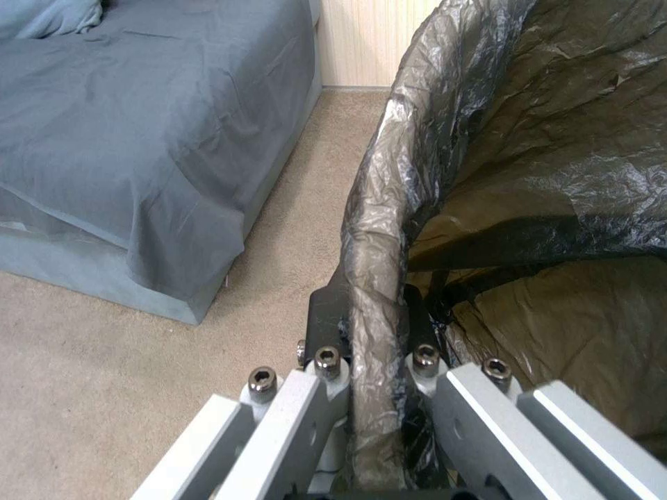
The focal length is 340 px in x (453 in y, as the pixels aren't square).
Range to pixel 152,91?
about 0.607 m
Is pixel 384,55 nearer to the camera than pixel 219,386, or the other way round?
pixel 219,386
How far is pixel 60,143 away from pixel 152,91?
about 0.156 m
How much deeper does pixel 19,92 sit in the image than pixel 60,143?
about 0.138 m
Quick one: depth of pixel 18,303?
about 0.775 m
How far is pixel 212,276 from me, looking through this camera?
about 0.594 m
